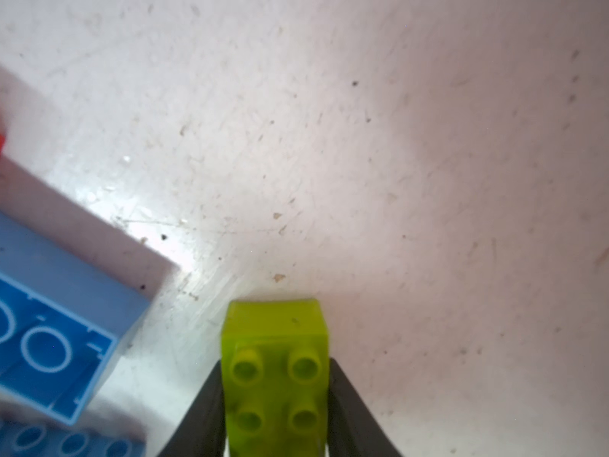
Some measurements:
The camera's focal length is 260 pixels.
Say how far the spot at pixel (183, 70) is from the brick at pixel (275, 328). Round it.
0.08 metres
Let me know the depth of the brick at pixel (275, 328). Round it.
0.08 metres
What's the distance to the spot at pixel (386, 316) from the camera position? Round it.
0.10 metres
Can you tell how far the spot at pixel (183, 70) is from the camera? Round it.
0.07 metres
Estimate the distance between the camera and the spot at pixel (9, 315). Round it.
0.06 metres
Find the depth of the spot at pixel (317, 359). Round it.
0.07 metres
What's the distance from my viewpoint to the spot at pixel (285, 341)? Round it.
0.07 metres
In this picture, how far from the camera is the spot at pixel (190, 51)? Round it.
0.07 metres
